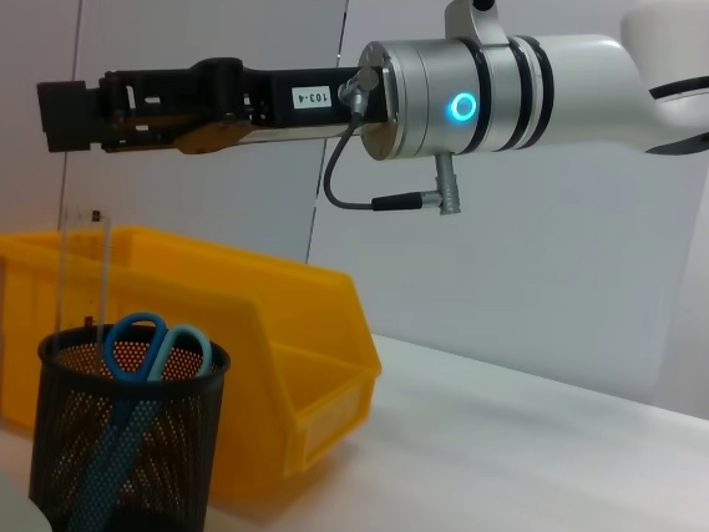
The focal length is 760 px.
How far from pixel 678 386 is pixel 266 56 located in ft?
6.681

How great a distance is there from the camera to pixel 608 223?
78.4 centimetres

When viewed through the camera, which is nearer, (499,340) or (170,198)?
(170,198)

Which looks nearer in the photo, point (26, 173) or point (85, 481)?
point (85, 481)

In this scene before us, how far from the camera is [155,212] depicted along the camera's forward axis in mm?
606

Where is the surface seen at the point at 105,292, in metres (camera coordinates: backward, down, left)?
(-0.434, 0.015, 0.142)

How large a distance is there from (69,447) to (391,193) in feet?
1.897

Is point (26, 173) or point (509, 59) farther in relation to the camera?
point (26, 173)

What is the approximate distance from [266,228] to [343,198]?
0.122 meters

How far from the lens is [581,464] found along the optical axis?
587mm

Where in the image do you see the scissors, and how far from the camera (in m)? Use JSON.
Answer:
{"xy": [153, 345], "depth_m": 0.377}

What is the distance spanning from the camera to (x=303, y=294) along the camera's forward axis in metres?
0.533

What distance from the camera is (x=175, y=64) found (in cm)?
58.8

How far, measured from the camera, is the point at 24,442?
1.540 feet

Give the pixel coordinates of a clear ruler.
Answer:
(86, 270)

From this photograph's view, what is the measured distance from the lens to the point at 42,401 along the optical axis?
0.321 meters

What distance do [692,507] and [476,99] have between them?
346 mm

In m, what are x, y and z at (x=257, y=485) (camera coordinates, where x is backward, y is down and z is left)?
(-0.419, 0.121, 0.053)

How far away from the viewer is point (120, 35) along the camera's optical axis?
0.527 metres
